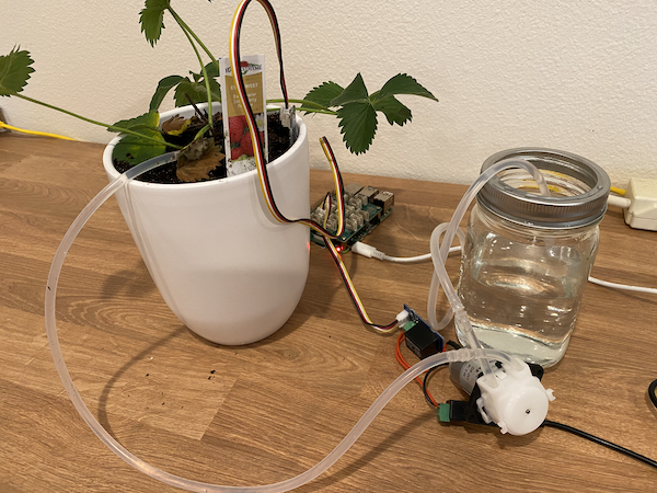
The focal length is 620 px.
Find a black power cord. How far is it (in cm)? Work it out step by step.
Pixel: (601, 440)
Edges: (543, 422), (656, 461)
Size in pixels = sqrt((656 - 543)^2 + (461 - 422)^2) = 120 px
True size: about 7.3 cm
Depth = focal length * true size / size in pixels = 620 * 7.3 / 120 = 37.7 cm
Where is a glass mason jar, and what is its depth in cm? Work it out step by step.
Pixel: (531, 253)
Edges: (509, 352), (555, 150)
Size in pixels = sqrt((555 - 509)^2 + (352 - 150)^2) = 207 px
True size: about 14.2 cm
Depth = focal length * true size / size in pixels = 620 * 14.2 / 207 = 42.5 cm
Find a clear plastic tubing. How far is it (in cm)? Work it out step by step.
Pixel: (445, 251)
Edges: (438, 330), (499, 161)
Size in pixels = sqrt((499 - 438)^2 + (330 - 161)^2) = 180 px
True size: about 11.7 cm
Depth = focal length * true size / size in pixels = 620 * 11.7 / 180 = 40.3 cm
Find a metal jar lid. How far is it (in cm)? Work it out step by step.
Pixel: (551, 205)
Edges: (482, 188), (608, 193)
Size in pixels = sqrt((608 - 482)^2 + (193 - 188)^2) = 126 px
True size: about 7.4 cm
Depth = focal length * true size / size in pixels = 620 * 7.4 / 126 = 36.4 cm
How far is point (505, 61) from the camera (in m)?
0.569
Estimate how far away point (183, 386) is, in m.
0.423
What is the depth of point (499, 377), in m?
0.374
